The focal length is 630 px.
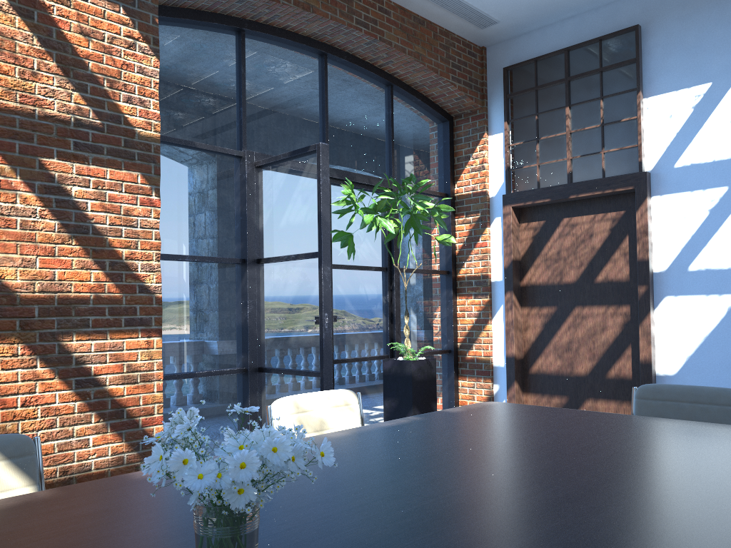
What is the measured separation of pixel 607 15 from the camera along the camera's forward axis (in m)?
5.65

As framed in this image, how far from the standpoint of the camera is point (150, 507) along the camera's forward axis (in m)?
1.56

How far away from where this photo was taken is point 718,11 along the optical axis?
503cm

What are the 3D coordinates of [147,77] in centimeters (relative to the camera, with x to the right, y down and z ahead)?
(-132, -134, 383)

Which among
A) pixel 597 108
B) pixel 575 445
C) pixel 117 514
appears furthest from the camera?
pixel 597 108

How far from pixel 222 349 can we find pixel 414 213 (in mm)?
2043

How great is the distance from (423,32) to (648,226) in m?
2.66

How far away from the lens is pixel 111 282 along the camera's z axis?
3.63 m

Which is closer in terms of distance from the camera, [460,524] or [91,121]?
[460,524]

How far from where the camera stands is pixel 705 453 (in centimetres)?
203

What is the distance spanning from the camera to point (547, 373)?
611 cm

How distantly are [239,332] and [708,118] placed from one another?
410 cm

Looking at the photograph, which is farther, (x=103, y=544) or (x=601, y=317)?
(x=601, y=317)

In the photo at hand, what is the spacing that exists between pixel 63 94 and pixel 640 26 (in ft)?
15.2

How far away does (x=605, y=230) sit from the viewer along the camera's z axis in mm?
5720

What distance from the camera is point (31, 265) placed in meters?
3.33

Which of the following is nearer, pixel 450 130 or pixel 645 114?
pixel 645 114

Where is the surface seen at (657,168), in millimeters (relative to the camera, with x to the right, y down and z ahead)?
(2469, -1111, 5355)

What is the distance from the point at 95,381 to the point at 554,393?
4188 mm

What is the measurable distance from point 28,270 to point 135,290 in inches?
23.4

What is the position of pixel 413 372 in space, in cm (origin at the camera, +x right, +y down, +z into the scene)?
(40, 60, 519)

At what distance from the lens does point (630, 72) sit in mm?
5462

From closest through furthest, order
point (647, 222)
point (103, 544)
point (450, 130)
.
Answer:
point (103, 544), point (647, 222), point (450, 130)
